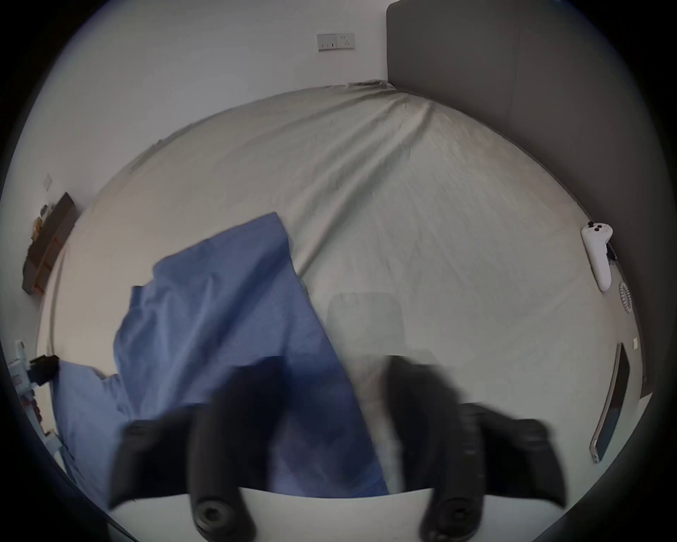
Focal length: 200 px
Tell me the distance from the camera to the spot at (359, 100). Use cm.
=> 43.8 cm
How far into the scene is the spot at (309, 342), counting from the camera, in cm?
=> 15.5 cm
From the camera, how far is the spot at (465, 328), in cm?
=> 11.5 cm
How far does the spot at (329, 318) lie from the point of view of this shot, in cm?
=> 12.5 cm
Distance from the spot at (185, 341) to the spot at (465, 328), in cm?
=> 24.3 cm
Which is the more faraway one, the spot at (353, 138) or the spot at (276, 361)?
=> the spot at (353, 138)
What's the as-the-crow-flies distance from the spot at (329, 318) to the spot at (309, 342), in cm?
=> 4.4 cm
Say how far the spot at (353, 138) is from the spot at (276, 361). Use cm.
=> 31.0 cm
